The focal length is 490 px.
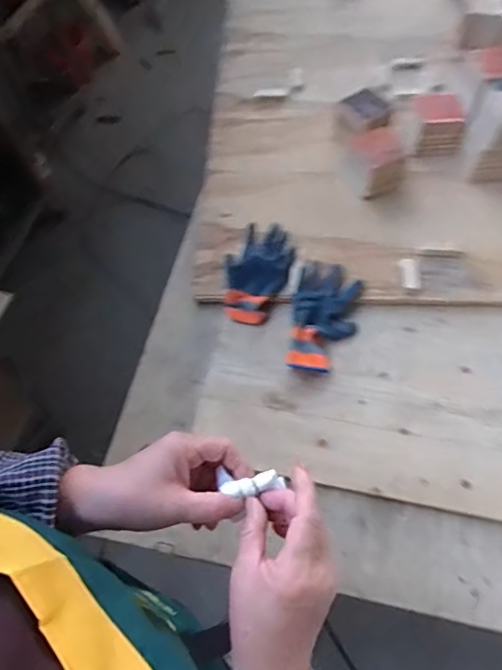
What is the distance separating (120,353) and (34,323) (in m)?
0.289

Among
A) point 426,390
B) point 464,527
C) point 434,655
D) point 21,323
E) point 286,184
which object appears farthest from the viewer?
point 21,323

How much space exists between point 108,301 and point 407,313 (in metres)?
1.019

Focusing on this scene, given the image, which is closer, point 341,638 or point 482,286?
point 482,286

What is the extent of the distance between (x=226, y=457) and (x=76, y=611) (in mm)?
164

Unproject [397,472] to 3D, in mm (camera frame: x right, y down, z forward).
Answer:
(224, 210, 746)

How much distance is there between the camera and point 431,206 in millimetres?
925

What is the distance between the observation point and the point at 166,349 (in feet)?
2.704

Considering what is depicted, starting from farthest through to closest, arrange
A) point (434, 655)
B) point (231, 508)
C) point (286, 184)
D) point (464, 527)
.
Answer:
point (434, 655) > point (286, 184) > point (464, 527) > point (231, 508)

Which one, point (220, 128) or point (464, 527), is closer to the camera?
point (464, 527)

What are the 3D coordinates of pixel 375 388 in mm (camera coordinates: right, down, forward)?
(202, 86, 792)

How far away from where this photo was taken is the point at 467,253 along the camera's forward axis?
884 mm

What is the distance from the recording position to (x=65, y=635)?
0.245m

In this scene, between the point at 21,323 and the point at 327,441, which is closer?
the point at 327,441

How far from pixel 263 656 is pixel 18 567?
0.565 feet

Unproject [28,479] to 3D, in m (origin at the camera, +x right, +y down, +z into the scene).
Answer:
(-0.160, 0.104, 0.351)

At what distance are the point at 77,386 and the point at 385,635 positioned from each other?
3.706 ft

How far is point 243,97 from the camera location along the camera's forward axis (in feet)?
3.151

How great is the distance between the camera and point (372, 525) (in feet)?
2.364

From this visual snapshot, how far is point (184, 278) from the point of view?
0.854 meters

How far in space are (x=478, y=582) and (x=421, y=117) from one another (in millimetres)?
802

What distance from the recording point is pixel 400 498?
2.416 feet

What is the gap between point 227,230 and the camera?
0.891 meters
